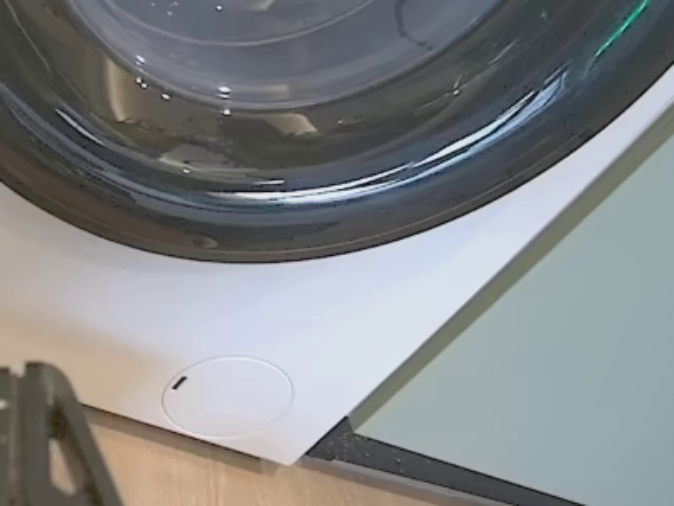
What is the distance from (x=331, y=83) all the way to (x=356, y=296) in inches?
7.44

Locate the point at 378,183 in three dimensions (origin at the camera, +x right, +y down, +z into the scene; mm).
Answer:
(23, -44, 567)

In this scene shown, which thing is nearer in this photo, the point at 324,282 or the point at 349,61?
the point at 349,61

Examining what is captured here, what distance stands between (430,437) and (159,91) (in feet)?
1.561

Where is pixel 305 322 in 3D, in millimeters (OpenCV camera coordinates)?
(-25, 55, 684)

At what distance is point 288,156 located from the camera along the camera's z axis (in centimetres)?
55.0

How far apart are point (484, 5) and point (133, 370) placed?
1.208 feet

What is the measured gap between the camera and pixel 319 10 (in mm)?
532

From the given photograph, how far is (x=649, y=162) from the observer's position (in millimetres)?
679

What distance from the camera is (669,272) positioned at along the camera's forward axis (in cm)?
76.1

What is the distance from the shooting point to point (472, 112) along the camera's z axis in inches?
21.96

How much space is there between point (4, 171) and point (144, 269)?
0.149 metres

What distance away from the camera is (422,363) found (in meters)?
0.770

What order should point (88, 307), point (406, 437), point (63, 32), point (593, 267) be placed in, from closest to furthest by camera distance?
point (63, 32), point (88, 307), point (593, 267), point (406, 437)

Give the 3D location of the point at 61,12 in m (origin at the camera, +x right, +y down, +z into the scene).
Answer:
(-0.154, -0.142, 0.467)

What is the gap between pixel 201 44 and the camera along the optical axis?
52.0 centimetres

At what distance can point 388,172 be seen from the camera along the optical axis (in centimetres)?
56.6

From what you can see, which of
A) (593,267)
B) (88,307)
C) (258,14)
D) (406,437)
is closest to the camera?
(258,14)

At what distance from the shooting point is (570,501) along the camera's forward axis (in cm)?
98.2

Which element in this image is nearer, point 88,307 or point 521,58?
point 521,58

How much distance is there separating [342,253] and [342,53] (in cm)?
13.1

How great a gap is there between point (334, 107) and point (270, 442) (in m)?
0.360

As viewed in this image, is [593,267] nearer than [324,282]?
No
